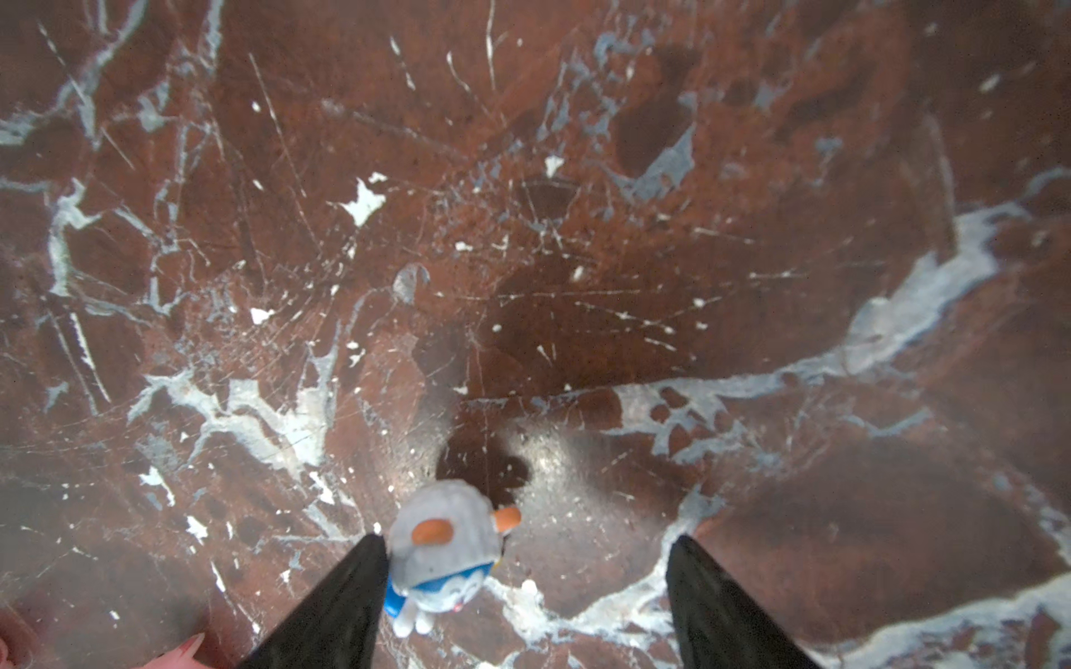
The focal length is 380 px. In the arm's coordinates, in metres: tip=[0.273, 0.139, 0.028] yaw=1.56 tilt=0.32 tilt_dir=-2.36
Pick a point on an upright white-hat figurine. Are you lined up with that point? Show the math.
Upright white-hat figurine: pixel (444, 538)
Spot straight below the gripper: (533, 498)
Error right in the picture: about -0.020 m
Error up in the picture: about 0.000 m
Picture right, in the arm's axes = (cos(yaw), sin(yaw)) = (cos(1.56), sin(1.56)) = (0.011, 1.000)
Picture up, in the arm's axes = (-sin(yaw), cos(yaw)) = (-1.000, 0.011)
Move = error right * picture right + error up * picture up = -0.020 * (0.011, 1.000) + 0.000 * (-1.000, 0.011) = (0.000, -0.020) m
New position = tip + move = (0.273, 0.139) + (0.000, -0.020) = (0.273, 0.119) m
Length of the move = sqrt(0.000^2 + (-0.020)^2) = 0.02000 m
Lined up (within 0.02 m)? 0.02000 >= 0.02, so no
